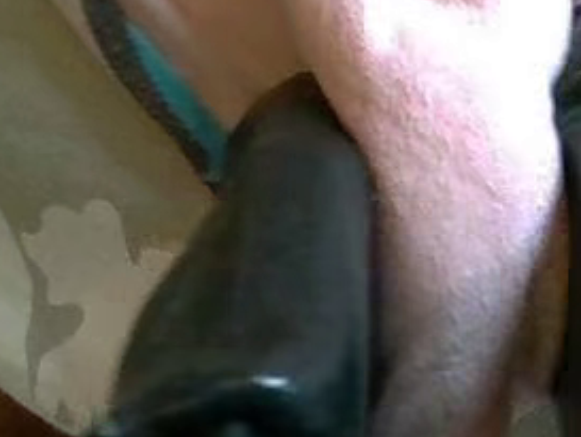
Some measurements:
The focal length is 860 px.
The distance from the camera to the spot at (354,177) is 6.6 cm.
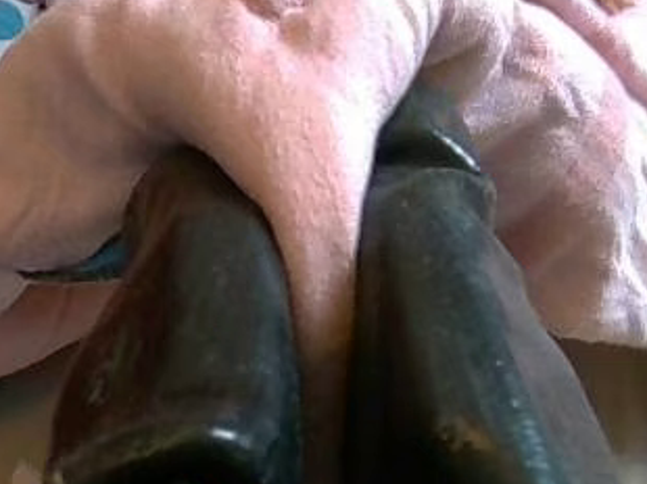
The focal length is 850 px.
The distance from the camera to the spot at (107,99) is 8.9 cm.
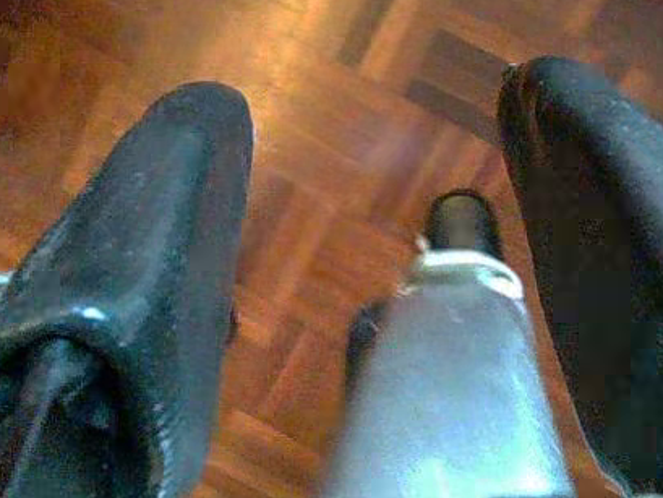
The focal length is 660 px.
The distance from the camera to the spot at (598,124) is 6.8 cm.
